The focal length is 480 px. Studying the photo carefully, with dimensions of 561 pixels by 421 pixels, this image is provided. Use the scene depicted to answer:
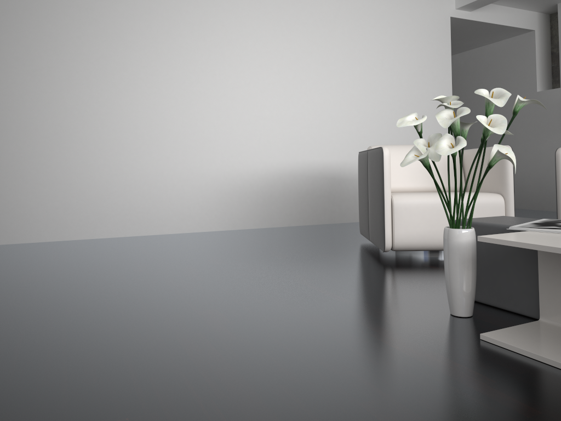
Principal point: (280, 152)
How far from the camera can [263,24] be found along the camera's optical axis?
4.53 meters

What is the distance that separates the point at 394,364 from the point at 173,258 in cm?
190

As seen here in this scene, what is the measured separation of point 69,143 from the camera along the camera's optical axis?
3.80m

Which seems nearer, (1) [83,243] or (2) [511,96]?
(1) [83,243]

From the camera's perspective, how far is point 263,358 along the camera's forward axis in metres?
1.35

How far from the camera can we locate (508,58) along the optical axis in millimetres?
6445

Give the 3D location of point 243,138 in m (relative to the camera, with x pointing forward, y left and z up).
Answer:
(4.40, 0.34, 0.12)

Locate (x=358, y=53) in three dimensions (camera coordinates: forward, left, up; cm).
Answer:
(496, -80, 101)

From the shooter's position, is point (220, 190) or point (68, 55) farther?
point (220, 190)

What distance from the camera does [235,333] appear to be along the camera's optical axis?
1.56 metres

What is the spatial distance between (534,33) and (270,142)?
3921 mm

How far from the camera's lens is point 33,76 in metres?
3.71

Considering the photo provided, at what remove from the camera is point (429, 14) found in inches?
212

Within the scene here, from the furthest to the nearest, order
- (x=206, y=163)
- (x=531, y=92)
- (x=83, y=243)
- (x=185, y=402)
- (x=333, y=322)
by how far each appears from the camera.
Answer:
(x=531, y=92) > (x=206, y=163) > (x=83, y=243) > (x=333, y=322) > (x=185, y=402)

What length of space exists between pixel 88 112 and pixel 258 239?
5.56 feet

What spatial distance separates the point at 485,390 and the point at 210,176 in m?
3.33

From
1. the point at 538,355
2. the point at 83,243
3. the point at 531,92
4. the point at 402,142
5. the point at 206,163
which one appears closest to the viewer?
the point at 538,355

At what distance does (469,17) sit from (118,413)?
5.66m

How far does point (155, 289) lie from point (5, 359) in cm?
82

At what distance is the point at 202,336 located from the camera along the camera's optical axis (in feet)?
5.04

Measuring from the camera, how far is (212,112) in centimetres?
429

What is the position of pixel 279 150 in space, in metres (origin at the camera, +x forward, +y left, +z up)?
(4.55, 0.01, 0.02)

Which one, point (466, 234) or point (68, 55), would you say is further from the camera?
point (68, 55)
